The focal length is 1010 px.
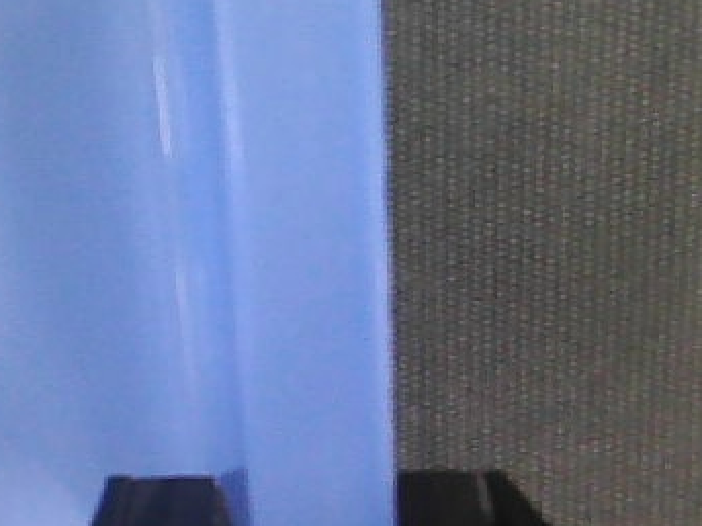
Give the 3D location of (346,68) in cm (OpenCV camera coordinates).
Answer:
(0.0, -1.6, 8.3)

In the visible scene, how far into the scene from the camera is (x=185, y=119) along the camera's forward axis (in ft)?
0.439

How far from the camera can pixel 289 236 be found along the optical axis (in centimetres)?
8.6

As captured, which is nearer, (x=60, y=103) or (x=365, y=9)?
(x=365, y=9)

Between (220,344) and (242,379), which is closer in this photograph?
(242,379)

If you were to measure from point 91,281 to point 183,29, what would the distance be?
0.037 meters

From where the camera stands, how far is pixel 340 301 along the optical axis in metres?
0.087

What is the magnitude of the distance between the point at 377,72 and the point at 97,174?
2.62 inches

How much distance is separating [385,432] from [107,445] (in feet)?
0.225

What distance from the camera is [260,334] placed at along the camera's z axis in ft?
0.288

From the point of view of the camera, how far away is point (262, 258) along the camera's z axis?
0.283ft

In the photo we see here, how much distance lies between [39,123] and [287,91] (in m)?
0.065

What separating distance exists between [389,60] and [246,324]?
5.6cm

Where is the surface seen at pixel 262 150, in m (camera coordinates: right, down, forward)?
(-0.007, -0.009, 0.084)

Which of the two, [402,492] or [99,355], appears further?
[99,355]

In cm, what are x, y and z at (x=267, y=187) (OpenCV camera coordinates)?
(-0.7, -0.6, 8.5)

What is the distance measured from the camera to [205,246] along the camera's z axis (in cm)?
13.7

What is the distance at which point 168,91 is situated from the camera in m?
0.134

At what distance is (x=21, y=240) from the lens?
13.9cm

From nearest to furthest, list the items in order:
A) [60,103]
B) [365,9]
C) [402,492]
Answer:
1. [365,9]
2. [402,492]
3. [60,103]

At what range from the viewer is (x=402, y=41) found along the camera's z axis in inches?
5.22

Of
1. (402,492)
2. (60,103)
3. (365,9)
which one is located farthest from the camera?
(60,103)
